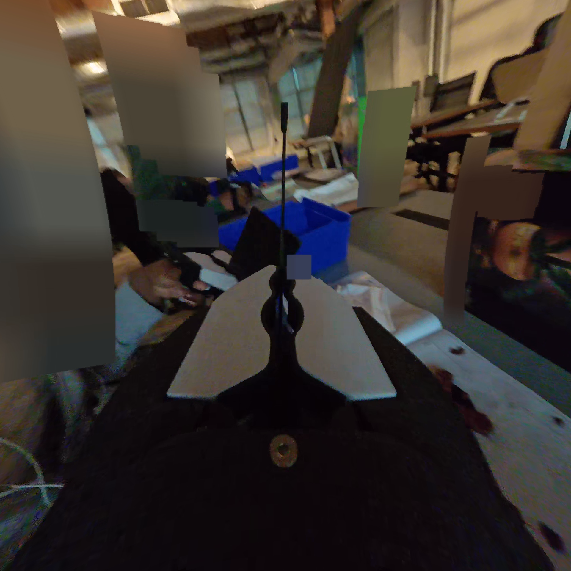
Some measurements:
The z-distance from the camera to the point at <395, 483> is 5 centimetres.
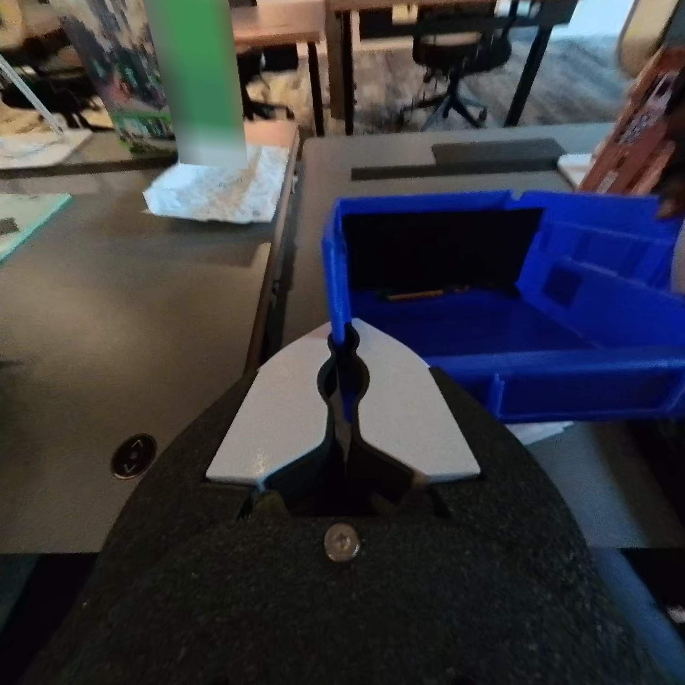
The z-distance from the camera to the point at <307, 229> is 46 centimetres.
